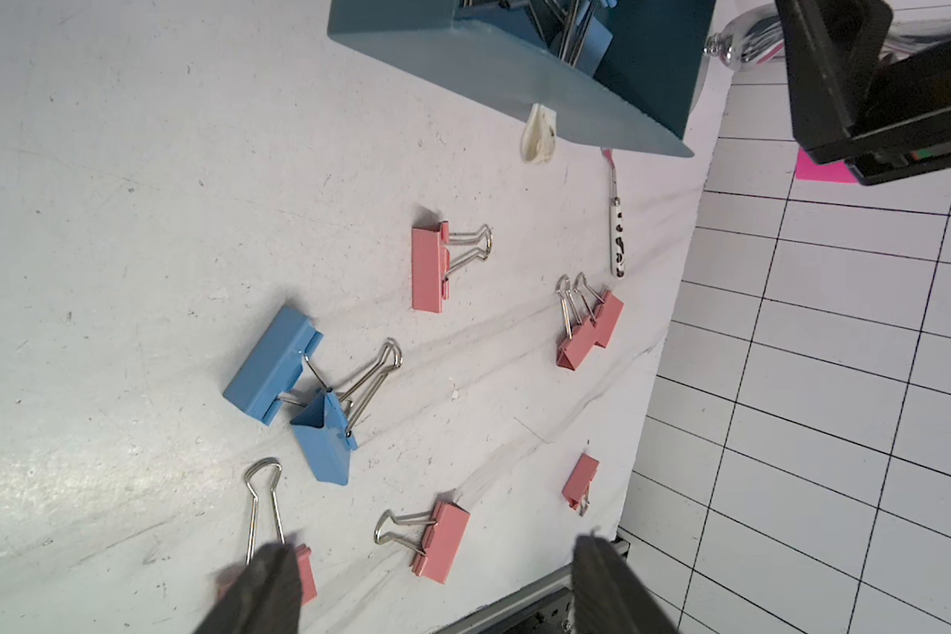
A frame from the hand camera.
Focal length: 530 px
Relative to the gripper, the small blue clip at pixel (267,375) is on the left.
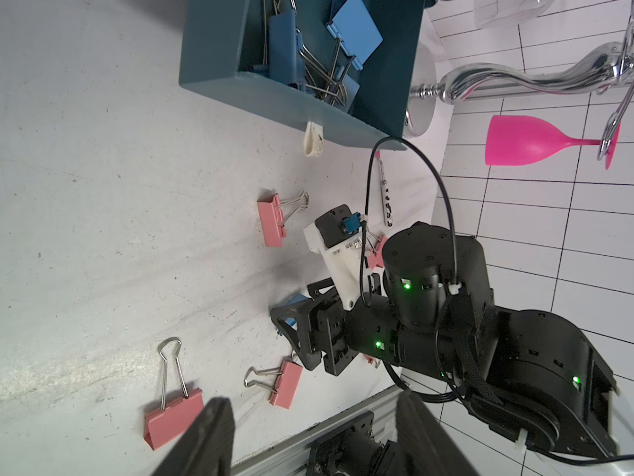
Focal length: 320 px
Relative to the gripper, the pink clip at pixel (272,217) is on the left.
